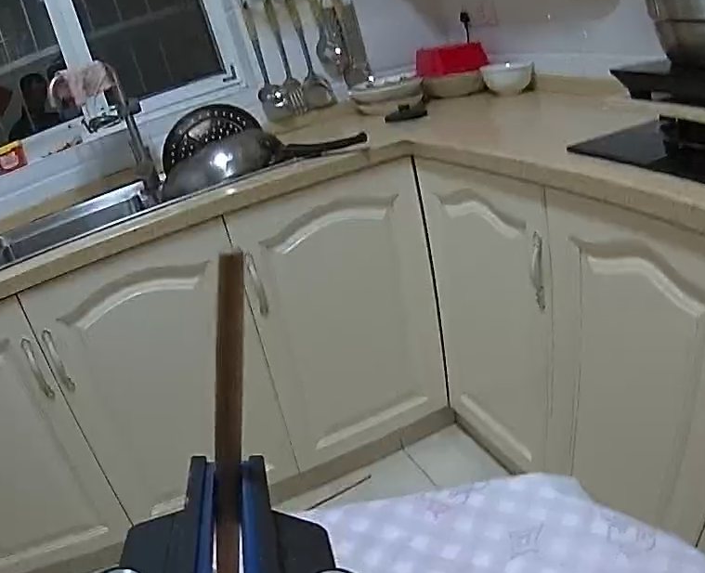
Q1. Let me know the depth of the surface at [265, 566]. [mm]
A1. about 78 mm

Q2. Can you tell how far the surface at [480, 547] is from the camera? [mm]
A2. about 353 mm

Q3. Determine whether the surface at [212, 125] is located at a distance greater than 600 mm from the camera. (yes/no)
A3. yes

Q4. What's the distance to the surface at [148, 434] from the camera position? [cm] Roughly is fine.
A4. about 114 cm

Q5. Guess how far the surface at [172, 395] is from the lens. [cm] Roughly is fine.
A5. about 114 cm

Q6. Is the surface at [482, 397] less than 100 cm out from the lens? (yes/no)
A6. no

